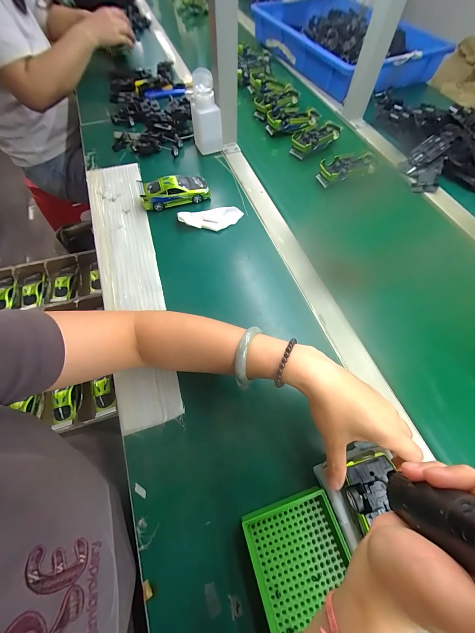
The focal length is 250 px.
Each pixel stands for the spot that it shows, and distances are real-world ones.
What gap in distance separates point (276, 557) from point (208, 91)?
0.740 meters

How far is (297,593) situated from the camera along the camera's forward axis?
0.229 metres

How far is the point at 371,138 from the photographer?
0.625 meters

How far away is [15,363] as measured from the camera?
192mm

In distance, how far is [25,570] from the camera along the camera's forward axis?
0.517 feet

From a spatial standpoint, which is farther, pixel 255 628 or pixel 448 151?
pixel 448 151

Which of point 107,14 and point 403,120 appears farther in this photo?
point 107,14

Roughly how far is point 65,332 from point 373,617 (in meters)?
0.299

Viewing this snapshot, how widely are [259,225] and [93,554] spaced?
0.467 m

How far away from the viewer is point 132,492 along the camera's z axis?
0.274 meters

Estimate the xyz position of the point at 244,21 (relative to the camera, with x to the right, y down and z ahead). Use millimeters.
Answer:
(25, -974, 817)

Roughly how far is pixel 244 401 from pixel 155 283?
22.7 cm

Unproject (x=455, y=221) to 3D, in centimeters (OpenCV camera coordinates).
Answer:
(42.4, -18.5, 48.2)

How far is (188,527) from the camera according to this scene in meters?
0.267

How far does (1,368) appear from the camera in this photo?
0.188 metres

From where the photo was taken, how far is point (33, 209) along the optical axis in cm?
159.5

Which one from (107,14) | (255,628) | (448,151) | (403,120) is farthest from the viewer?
(107,14)

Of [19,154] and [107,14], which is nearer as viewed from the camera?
[107,14]

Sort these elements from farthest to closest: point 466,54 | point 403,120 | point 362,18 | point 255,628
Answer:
point 466,54, point 362,18, point 403,120, point 255,628

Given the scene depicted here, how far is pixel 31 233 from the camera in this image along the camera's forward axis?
1641 mm

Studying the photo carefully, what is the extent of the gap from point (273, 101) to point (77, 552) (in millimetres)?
868

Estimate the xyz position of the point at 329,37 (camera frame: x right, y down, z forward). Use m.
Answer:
(0.244, -0.741, 0.657)

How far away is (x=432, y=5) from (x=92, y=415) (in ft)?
5.885
